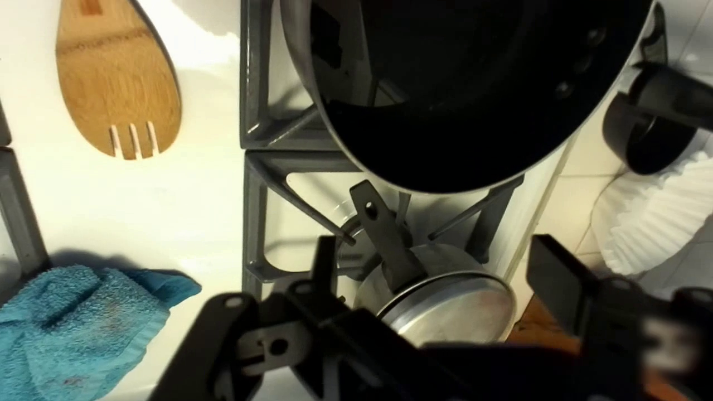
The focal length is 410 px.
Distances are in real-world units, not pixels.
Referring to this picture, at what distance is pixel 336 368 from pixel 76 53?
0.249 m

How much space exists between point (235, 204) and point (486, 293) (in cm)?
22.3

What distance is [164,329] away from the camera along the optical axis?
15.22 inches

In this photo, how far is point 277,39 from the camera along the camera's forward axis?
27.5 centimetres

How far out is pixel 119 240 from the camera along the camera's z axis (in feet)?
1.062

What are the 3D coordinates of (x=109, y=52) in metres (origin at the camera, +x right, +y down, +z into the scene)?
(-0.147, -0.088, 0.246)

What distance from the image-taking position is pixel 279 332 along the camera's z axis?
0.112 m

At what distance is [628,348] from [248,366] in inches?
3.52

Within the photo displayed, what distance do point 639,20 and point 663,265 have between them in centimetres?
46.2

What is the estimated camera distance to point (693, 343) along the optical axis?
109 mm

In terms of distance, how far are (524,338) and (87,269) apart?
1.618 ft

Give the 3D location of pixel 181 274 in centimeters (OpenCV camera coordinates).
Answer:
(-15.3, 6.5, 35.9)

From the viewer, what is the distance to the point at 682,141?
37.5 cm

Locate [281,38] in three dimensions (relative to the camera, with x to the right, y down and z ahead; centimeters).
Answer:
(-5.0, -10.9, 27.6)

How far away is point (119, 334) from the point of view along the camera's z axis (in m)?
0.314

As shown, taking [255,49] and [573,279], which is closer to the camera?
[573,279]

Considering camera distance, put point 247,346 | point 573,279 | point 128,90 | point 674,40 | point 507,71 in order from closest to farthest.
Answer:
1. point 247,346
2. point 573,279
3. point 128,90
4. point 507,71
5. point 674,40

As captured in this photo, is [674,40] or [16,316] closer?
[16,316]

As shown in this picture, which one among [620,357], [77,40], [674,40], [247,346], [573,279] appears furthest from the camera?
[674,40]

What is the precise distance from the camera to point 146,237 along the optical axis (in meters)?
0.330

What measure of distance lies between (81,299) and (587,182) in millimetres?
477

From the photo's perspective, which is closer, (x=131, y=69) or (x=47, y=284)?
(x=131, y=69)

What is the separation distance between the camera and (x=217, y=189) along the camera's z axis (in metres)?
0.325
